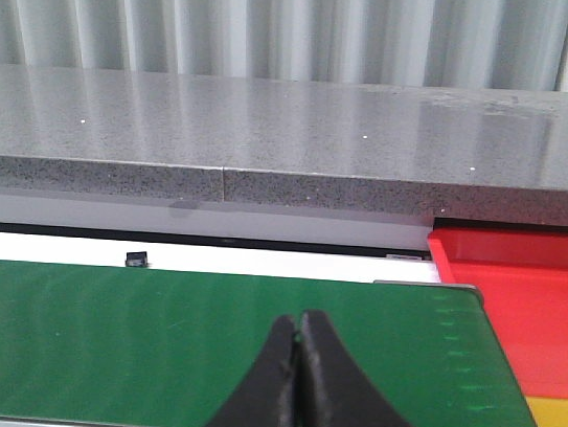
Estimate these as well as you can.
(1) Check: point (187, 411) nearer than 470 mm to camera? Return JSON.
Solution: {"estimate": true}
(2) Which is the more faraway one, point (377, 49) or point (266, 328)? Return JSON.
Solution: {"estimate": "point (377, 49)"}
(3) Could you estimate how far point (162, 384) is from the camera, in mm? A rough figure will do. Return JSON.
Solution: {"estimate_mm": 284}
(4) What is the depth value of point (376, 28), in mm? A rough figure will do. Return JSON.
Solution: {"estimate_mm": 1018}
(5) What's the depth of point (146, 249) in this frame, in mm? A rough figure will do. Return JSON.
Solution: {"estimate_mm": 574}
(6) Please compute the straight-line distance between point (376, 28) and point (205, 243). Report lengths in mm. A rough figure will do. Return JSON.
Solution: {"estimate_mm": 643}
(7) the depth at point (205, 243), in mm? A rough figure will do. Return JSON.
Solution: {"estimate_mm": 594}
(8) Tell me the distance between point (162, 384) and point (146, 249). Report lengths in mm. A rough figure will do. Return JSON.
Solution: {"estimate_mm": 308}
